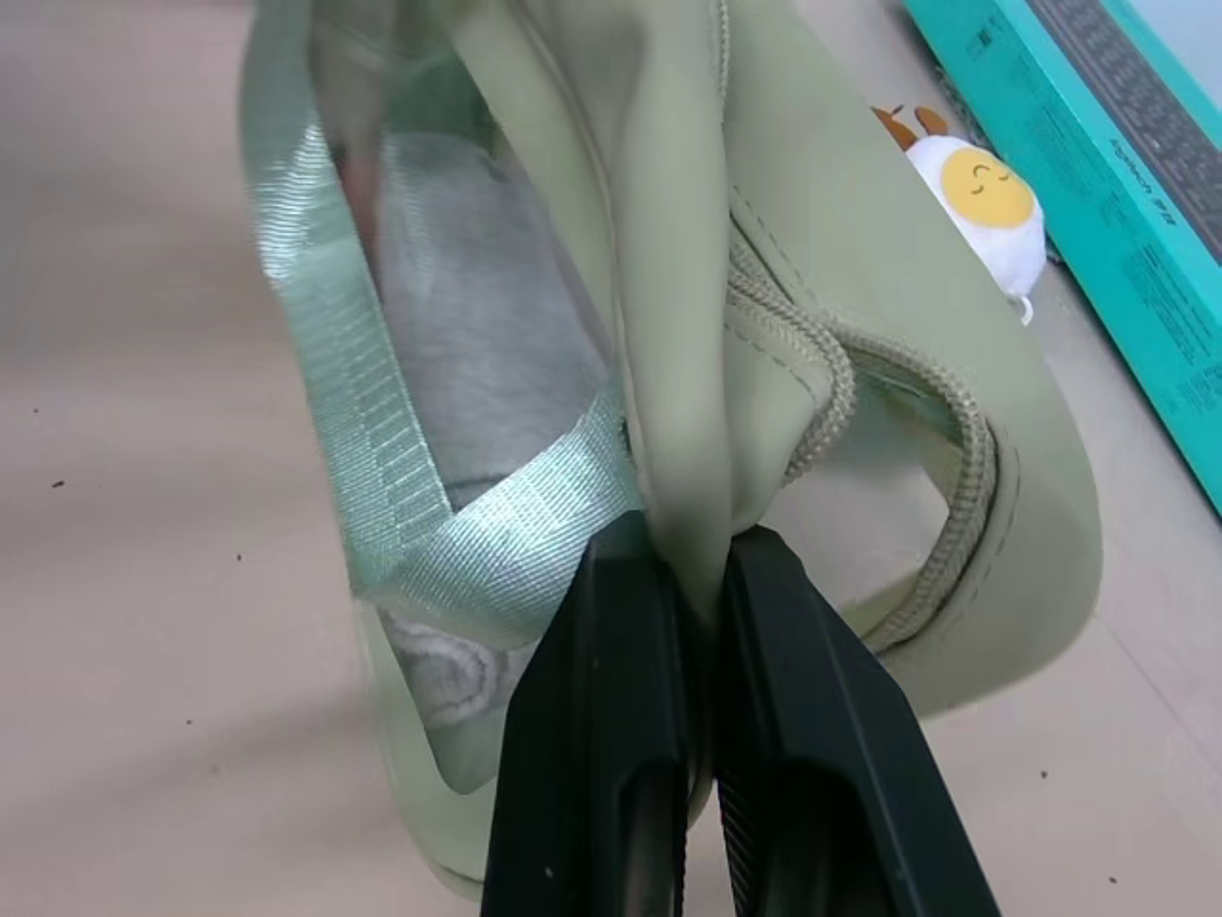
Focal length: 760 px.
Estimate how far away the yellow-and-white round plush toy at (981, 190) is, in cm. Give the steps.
True size ≈ 8.1 cm
Opposite edges: (943, 136), (1039, 272)
Size in the image = √((1039 − 943)² + (272 − 136)²) = 166 px
Distance = focal length × true size ÷ size in the image = 760 × 8.1 ÷ 166 = 37.1 cm
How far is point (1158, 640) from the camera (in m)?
0.31
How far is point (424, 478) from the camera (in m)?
0.13
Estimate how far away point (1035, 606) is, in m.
0.09
